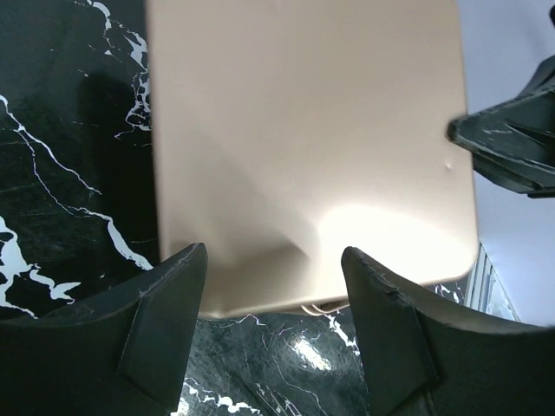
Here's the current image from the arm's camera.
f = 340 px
- What is the forward (approach-axis) distance from the jaw tips to the tan rounded-square lid at (303, 112)? Report lengths in mm. No need to be exact.
- Something like 68 mm.
- Do I correct left or right to get aligned with the tan rounded-square lid at (303, 112)?
- Right, as far as I can tell.
